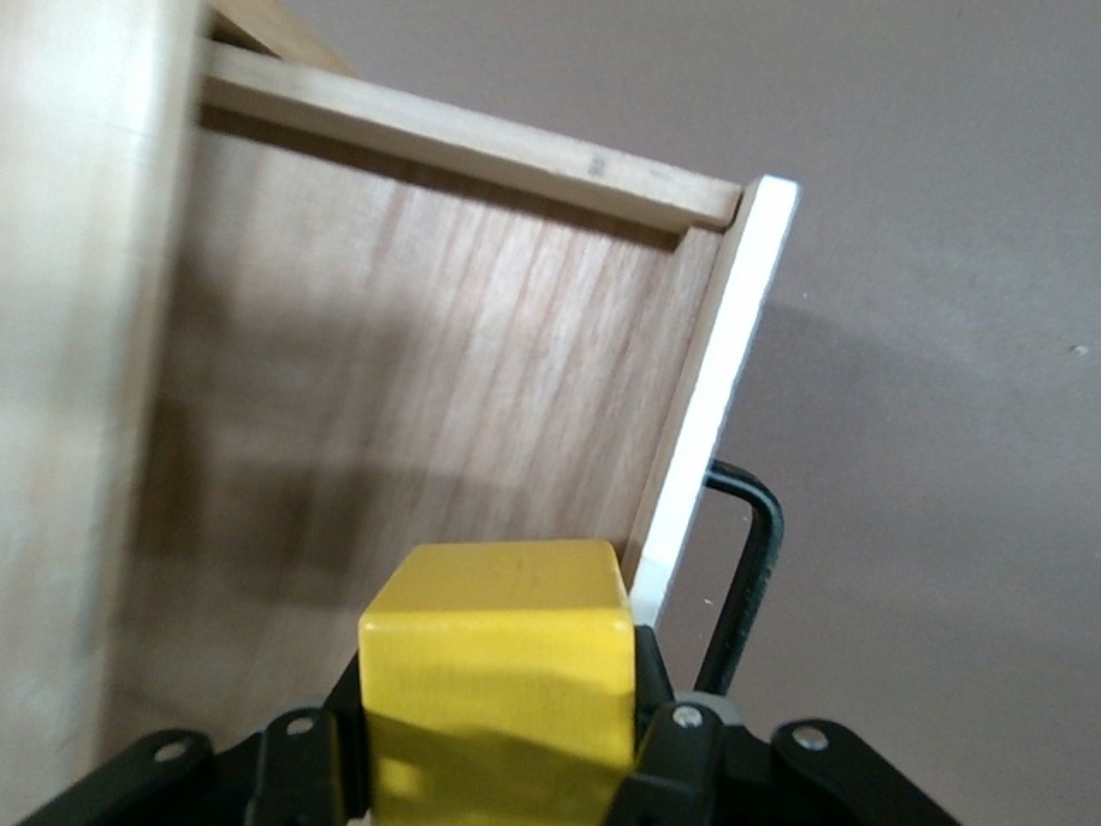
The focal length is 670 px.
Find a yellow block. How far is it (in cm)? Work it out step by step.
Position in the image: (499, 646)
Edge pixels: (362, 683), (633, 683)
Size in the image = 633 - 362 = 271 px
Actual size ≈ 5.0 cm
Depth = focal length · actual size / size in the image = 670 · 5.0 / 271 = 12.4 cm
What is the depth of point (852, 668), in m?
0.346
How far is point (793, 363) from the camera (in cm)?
32.7
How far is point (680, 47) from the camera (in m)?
0.312
